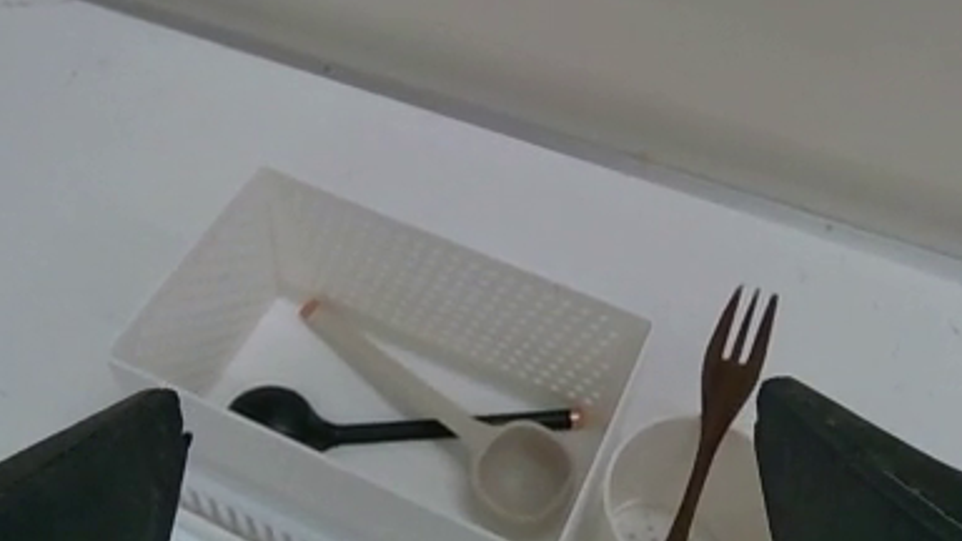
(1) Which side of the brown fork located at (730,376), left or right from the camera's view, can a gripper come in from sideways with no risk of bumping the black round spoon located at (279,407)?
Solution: right
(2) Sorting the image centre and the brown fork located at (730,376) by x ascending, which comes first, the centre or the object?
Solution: the centre
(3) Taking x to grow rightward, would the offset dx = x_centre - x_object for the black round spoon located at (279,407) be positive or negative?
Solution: positive
